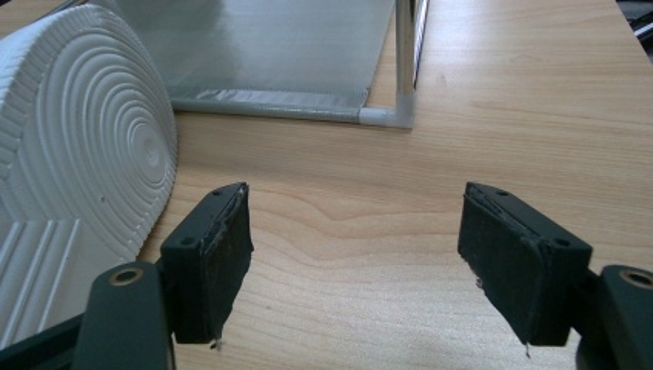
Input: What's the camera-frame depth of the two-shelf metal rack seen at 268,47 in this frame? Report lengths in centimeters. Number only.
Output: 31.5
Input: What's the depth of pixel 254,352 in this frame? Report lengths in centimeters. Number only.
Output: 15.1
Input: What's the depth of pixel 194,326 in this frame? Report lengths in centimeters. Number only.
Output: 7.1
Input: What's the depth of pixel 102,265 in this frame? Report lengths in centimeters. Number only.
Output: 14.7
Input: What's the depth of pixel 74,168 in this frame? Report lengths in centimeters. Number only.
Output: 13.9
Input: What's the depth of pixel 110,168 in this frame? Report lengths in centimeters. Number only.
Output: 16.0
